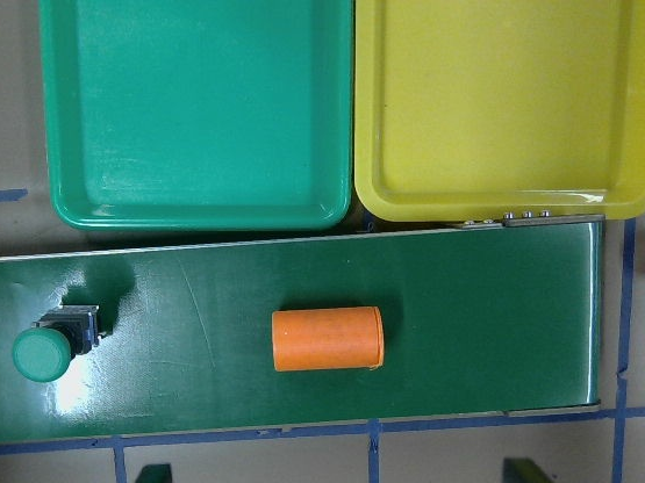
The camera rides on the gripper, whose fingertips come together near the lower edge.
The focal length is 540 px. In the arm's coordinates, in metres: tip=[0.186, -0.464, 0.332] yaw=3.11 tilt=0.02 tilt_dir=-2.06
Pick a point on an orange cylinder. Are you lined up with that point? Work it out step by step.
Orange cylinder: at (336, 337)
Spot straight below the gripper: (308, 325)
Error right in the image ≈ 0.020 m
Error up in the image ≈ -0.008 m
Image right, in the arm's axes = (cos(yaw), sin(yaw)) = (cos(3.11), sin(3.11)) = (-1.000, 0.032)
Image up, in the arm's axes = (-sin(yaw), cos(yaw)) = (-0.032, -1.000)
Move = error right × image right + error up × image up = 0.020 × (-1.000, 0.032) + (-0.008) × (-0.032, -1.000) = (-0.020, 0.009) m
Target = tip + move = (0.186, -0.464) + (-0.020, 0.009) = (0.166, -0.455) m
Distance to move = √((-0.020)² + 0.009²) = 0.022 m
Lined up (within 0.02 m)? 0.022 ≥ 0.02, so no
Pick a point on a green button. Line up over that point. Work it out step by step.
Green button: at (42, 354)
Spot straight below the gripper: (308, 325)
Error right in the image ≈ -0.183 m
Error up in the image ≈ -0.010 m
Image right, in the arm's axes = (cos(yaw), sin(yaw)) = (cos(3.11), sin(3.11)) = (-1.000, 0.032)
Image up, in the arm's axes = (-sin(yaw), cos(yaw)) = (-0.032, -1.000)
Move = error right × image right + error up × image up = -0.183 × (-1.000, 0.032) + (-0.010) × (-0.032, -1.000) = (0.183, 0.004) m
Target = tip + move = (0.186, -0.464) + (0.183, 0.004) = (0.369, -0.460) m
Distance to move = √(0.183² + 0.004²) = 0.183 m
Lined up before the move (within 0.02 m)? 0.183 ≥ 0.02, so no
